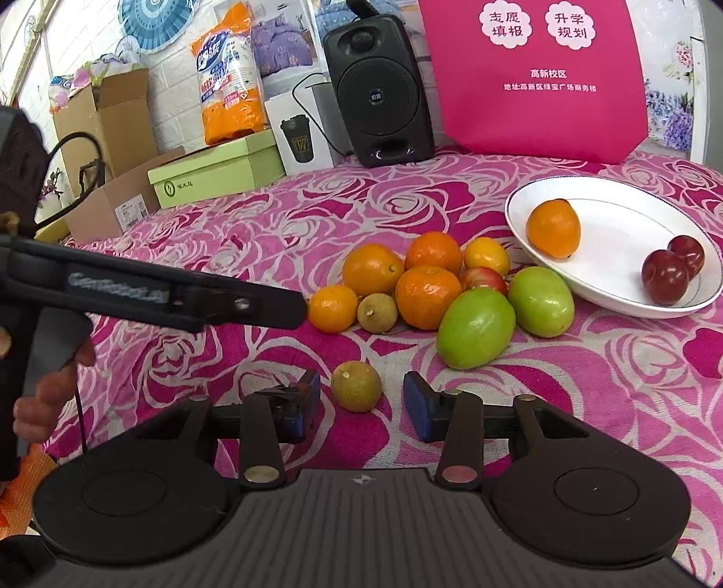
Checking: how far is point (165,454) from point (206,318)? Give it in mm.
62 mm
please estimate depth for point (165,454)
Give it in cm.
5.5 cm
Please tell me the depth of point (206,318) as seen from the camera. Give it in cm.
10.9 cm
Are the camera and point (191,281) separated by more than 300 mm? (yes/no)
no
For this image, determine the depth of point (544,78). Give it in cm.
31.7 cm
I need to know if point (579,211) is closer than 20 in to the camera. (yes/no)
yes
